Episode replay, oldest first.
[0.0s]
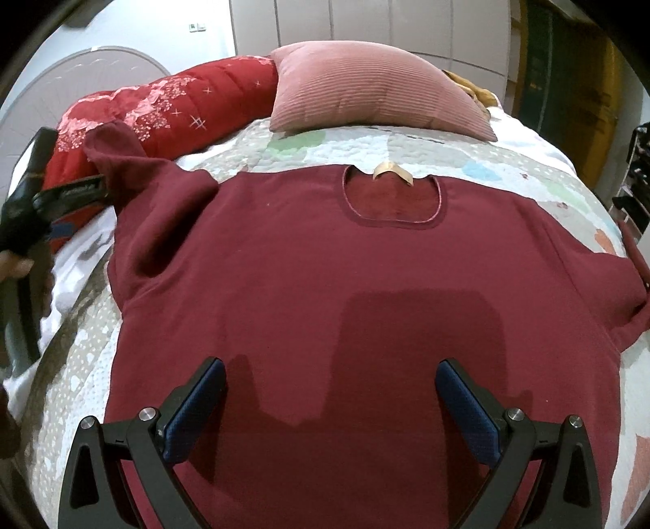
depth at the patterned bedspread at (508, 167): 27.5 centimeters
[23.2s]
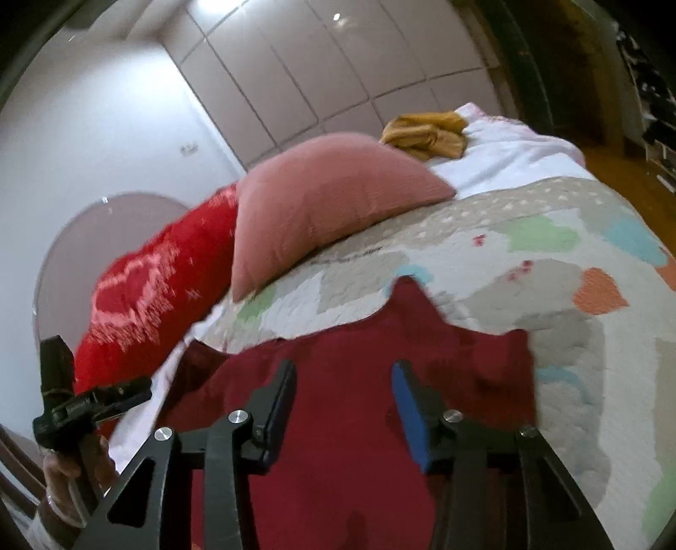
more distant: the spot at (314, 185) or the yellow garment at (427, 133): The yellow garment at (427, 133)
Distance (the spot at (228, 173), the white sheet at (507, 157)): 214.0 centimeters
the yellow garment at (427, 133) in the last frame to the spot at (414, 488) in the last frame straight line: 67.9 centimeters
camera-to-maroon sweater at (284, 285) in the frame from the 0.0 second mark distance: 15.1 centimeters
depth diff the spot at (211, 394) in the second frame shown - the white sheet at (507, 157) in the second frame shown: -12.2 centimeters
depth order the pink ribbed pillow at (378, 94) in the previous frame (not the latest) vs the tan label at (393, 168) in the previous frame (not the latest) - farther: The pink ribbed pillow
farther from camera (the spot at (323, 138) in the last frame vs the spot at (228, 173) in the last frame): The spot at (228, 173) in the last frame
